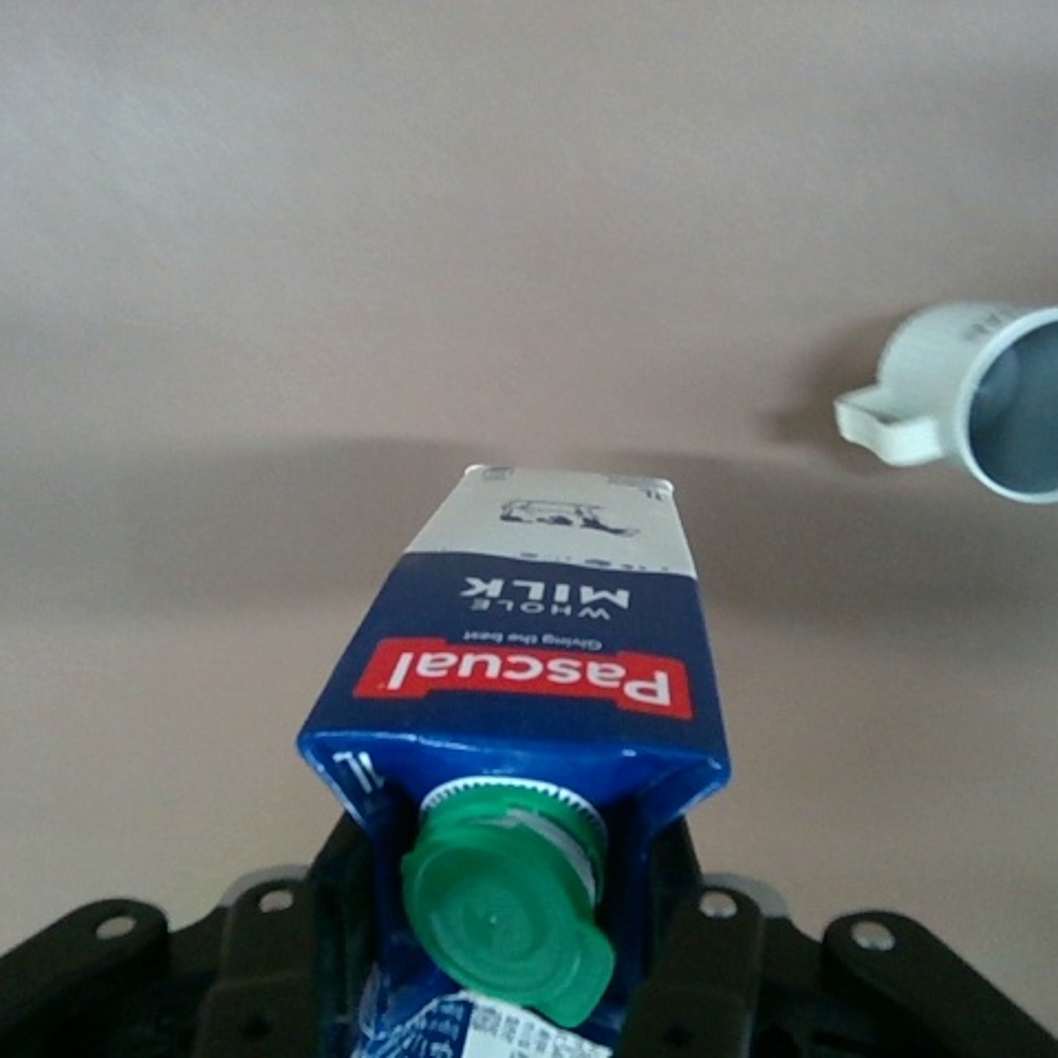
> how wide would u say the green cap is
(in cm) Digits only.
2.8
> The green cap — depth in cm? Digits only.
12.1
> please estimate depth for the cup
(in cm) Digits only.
42.7
